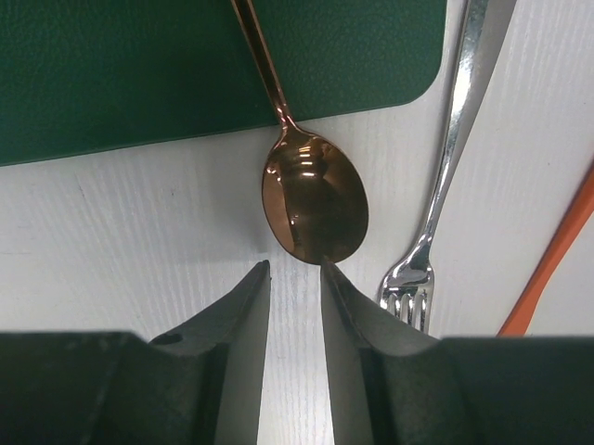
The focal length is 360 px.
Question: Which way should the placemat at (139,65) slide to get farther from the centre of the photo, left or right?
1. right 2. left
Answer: 2.

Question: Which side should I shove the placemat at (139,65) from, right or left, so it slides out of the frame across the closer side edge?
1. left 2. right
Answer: 2.

